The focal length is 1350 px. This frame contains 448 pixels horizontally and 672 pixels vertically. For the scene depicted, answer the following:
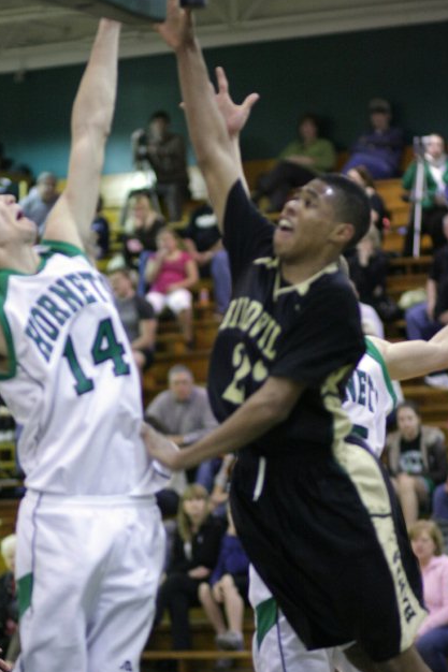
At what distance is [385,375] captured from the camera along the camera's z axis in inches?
198

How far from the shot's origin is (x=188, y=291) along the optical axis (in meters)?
13.9

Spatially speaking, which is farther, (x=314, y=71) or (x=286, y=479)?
(x=314, y=71)

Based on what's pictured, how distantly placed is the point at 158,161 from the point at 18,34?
377cm

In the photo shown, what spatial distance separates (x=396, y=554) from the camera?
159 inches

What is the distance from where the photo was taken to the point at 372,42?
17483 mm

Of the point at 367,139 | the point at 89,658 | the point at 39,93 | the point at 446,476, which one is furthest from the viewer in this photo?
the point at 39,93

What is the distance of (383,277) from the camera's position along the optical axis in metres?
12.2

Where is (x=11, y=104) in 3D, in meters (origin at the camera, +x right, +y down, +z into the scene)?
(-3.13, -3.41, 19.90)

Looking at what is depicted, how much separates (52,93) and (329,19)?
4429mm

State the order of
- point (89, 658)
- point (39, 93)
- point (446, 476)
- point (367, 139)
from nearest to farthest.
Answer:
1. point (89, 658)
2. point (446, 476)
3. point (367, 139)
4. point (39, 93)

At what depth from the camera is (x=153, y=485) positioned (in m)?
4.00

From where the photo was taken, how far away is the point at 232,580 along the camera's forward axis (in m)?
9.67

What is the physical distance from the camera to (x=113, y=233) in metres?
17.7

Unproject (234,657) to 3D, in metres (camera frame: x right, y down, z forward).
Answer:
(0.08, 2.30, 9.63)

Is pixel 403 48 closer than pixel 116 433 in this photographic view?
No

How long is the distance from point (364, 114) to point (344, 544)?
46.4 feet

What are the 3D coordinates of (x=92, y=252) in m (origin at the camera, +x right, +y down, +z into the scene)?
(-0.43, -0.27, 4.44)

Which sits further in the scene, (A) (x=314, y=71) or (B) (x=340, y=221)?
(A) (x=314, y=71)

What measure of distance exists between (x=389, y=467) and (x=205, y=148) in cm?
647

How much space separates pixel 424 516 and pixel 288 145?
29.2 ft

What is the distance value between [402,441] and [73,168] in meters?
6.41

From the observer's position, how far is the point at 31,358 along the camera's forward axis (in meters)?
3.92
